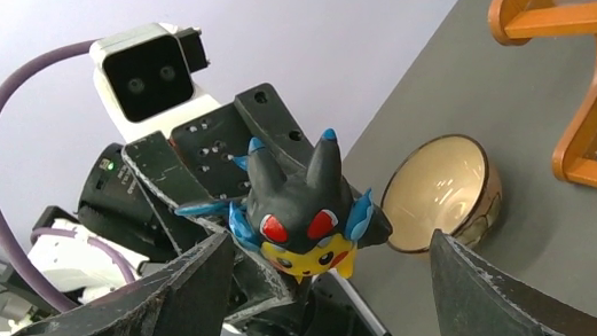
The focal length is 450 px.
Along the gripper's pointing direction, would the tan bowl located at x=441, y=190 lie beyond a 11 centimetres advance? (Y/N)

Y

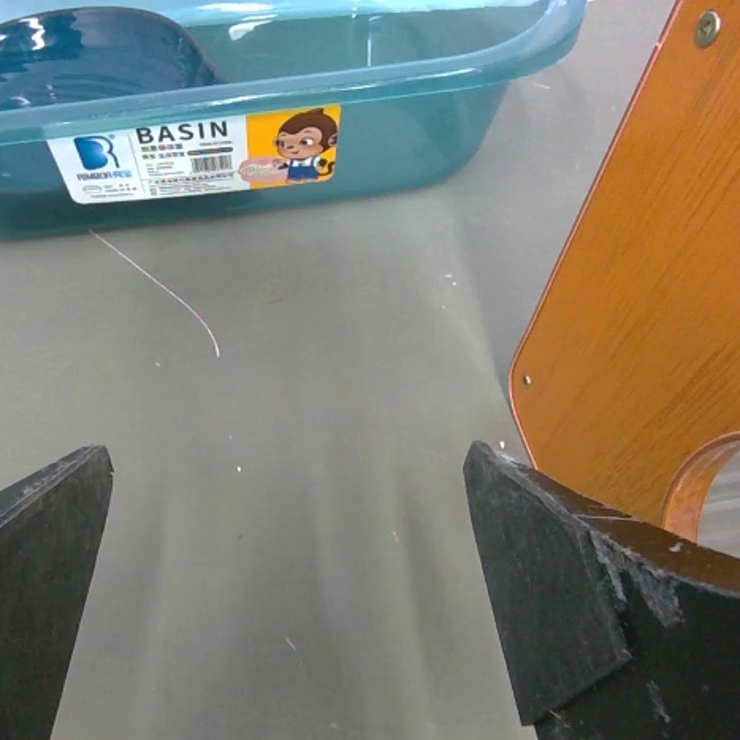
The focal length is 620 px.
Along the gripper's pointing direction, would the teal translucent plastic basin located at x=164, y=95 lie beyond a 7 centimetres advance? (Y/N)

Y

